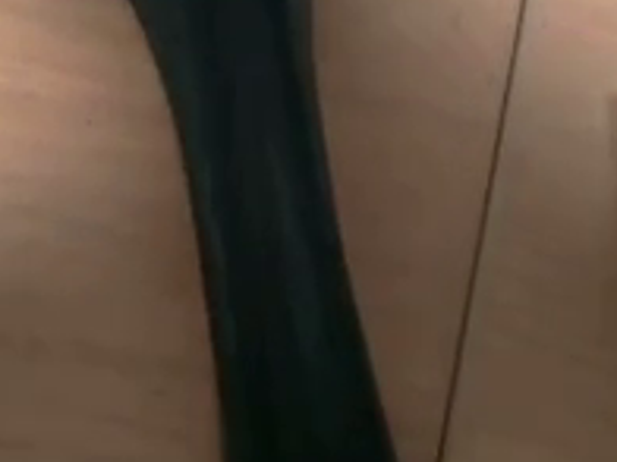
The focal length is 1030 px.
line length pixel (x=306, y=451) to the black utensil handle @ (x=218, y=139) (mm): 36
camera range to pixel (x=51, y=108) (mm): 133
pixel (x=259, y=328) z distance from camera (mm): 114
pixel (x=382, y=202) distance from lens (mm): 135
pixel (x=51, y=108) ↔ pixel (x=442, y=287) distance (mm): 56
the black utensil handle @ (x=218, y=139) z distance from camera (mm): 119
sensor-to-pixel (x=442, y=287) distance (mm): 133
